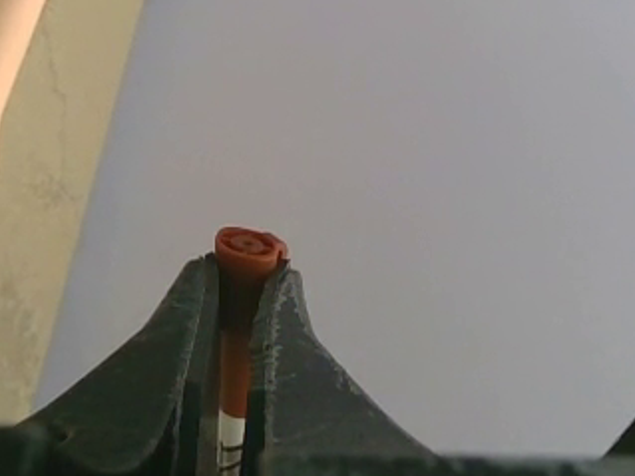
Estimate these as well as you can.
Q1. depth from camera for the spot at pixel column 241, row 287
Options: 9.4 centimetres | 13.8 centimetres
A1. 13.8 centimetres

Q2. So which is further, the spot at pixel column 456, row 385 or the spot at pixel column 14, row 188?
Options: the spot at pixel column 456, row 385 | the spot at pixel column 14, row 188
A2. the spot at pixel column 456, row 385

Q3. How far from the camera would you say the spot at pixel column 564, row 132 is?
Options: 18.8 centimetres | 37.0 centimetres | 72.8 centimetres | 9.5 centimetres
A3. 72.8 centimetres

Q4. Looking at this photo, what's the depth of the spot at pixel column 574, row 391?
Options: 35.6 centimetres | 66.4 centimetres | 19.0 centimetres | 10.2 centimetres
A4. 66.4 centimetres

